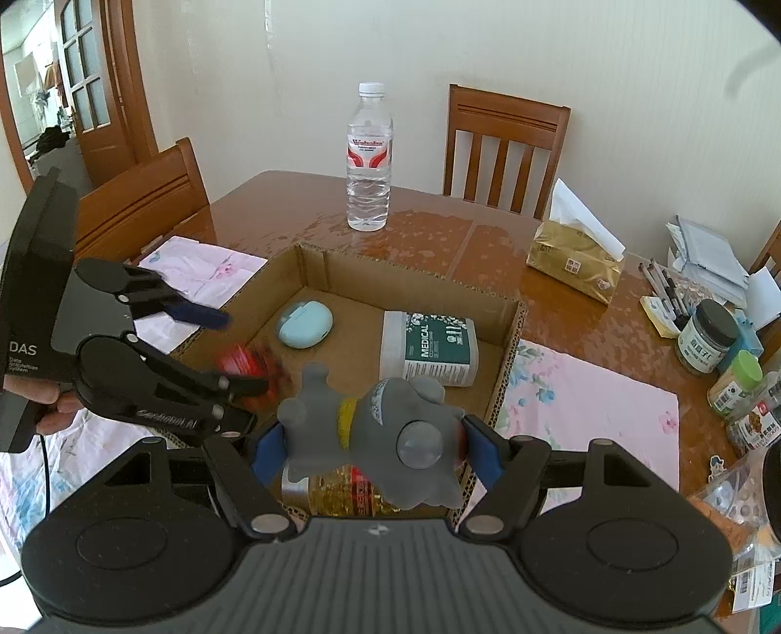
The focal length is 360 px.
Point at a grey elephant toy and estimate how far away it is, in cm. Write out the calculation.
Pixel: (400, 434)
Endpoints: (283, 425), (461, 449)
Size in pixels = √((461 − 283)² + (449 − 425)²) = 180 px
Actual size ≈ 6.0 cm
Depth = focal length × actual size / size in pixels = 360 × 6.0 / 180 = 12.0 cm
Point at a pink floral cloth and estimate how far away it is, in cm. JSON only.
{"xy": [560, 399], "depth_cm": 32.4}
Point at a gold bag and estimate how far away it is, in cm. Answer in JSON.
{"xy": [562, 251], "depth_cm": 42.3}
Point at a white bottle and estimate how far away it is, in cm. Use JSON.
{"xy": [370, 130], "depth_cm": 42.1}
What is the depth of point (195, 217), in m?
0.594
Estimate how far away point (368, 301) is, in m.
0.399
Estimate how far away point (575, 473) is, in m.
0.080
